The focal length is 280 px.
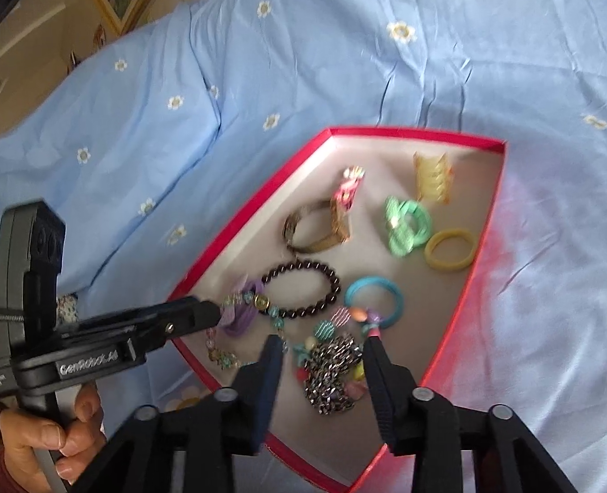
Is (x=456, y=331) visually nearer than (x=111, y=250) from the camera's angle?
Yes

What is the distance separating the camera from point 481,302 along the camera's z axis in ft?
0.448

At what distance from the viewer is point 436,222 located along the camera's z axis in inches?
7.61

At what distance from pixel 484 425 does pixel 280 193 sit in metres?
0.278

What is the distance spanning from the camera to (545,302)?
11.4cm

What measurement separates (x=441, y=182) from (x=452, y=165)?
4.9 centimetres

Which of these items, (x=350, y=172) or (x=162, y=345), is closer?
(x=162, y=345)

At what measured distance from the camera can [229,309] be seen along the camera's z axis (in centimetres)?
20.0

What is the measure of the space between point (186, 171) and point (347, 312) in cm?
63.0

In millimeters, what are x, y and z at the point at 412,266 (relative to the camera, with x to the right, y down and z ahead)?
(75, 13, 178)

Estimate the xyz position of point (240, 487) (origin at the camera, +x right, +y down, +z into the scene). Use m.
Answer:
(-0.041, 0.142, 0.114)

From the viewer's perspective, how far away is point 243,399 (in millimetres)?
72

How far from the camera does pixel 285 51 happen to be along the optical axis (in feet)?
1.598

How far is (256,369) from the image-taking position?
8.8 centimetres

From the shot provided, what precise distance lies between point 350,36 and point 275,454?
57.0 centimetres

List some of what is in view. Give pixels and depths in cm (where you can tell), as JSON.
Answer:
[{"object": "bow", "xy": [243, 318], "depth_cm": 19.5}, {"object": "blurred chain", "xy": [330, 378]}]

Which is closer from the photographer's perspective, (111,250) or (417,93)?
(417,93)

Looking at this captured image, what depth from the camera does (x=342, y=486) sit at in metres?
0.089
